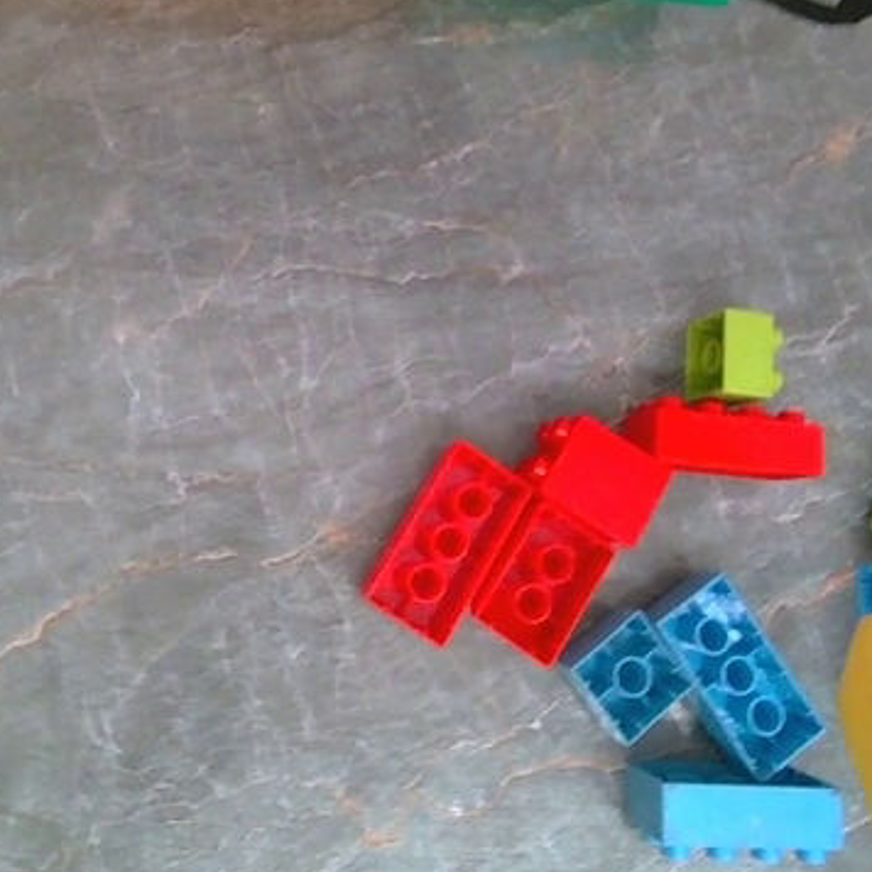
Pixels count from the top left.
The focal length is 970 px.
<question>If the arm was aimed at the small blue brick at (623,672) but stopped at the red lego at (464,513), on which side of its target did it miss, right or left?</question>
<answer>left</answer>
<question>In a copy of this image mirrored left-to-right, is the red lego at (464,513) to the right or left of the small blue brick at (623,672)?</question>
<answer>right</answer>
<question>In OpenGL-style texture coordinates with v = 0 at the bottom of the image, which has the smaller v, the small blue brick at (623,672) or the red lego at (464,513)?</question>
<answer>the small blue brick</answer>
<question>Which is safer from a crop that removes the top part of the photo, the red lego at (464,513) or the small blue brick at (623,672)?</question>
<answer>the small blue brick</answer>
